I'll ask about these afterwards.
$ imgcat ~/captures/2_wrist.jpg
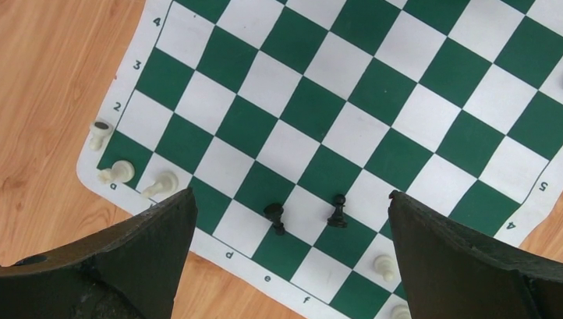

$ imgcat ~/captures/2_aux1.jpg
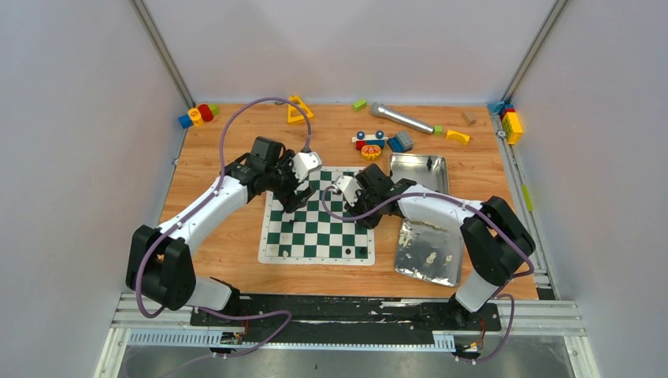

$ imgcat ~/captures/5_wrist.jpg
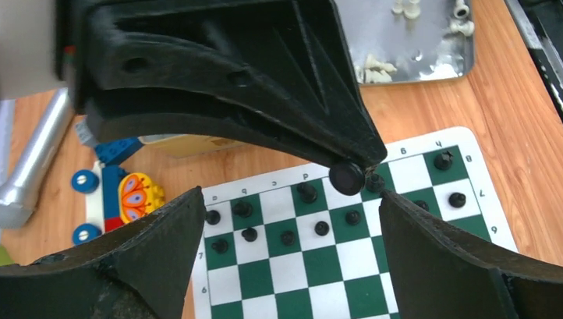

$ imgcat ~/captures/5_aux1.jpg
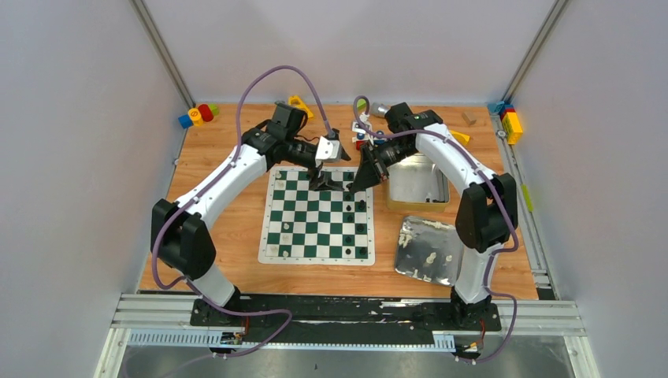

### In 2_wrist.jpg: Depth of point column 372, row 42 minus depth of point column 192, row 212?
by 91mm

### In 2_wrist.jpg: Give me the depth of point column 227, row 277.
That's 285mm.

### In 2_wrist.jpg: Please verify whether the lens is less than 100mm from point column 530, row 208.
No

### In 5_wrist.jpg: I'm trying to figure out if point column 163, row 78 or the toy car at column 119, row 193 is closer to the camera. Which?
Point column 163, row 78 is closest.

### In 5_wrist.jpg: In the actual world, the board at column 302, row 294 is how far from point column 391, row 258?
Just about 240mm.

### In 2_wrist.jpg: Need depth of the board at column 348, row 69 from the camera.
I'd estimate 243mm.

